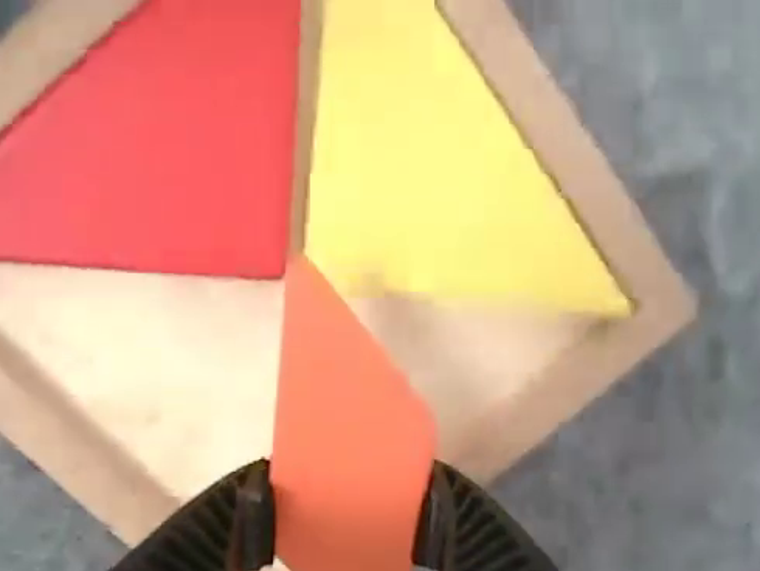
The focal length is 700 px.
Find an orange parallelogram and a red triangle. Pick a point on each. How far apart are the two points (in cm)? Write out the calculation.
Orange parallelogram: at (346, 481), depth ~ 12.1 cm
Red triangle: at (126, 169), depth ~ 12.7 cm
Offset in the image plane ~ 6.8 cm
Depth offset = 12.7 - 12.1 = 0.6 cm
Distance = sqrt(offset in the image plane**2 + depth offset**2) = sqrt(6.8**2 + 0.6**2) = 6.8 cm
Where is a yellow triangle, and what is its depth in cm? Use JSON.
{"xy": [438, 185], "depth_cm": 13.6}
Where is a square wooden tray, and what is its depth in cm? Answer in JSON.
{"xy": [635, 334], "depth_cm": 15.1}
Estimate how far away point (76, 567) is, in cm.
15.6
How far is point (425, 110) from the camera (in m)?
0.132
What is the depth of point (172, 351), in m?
0.143
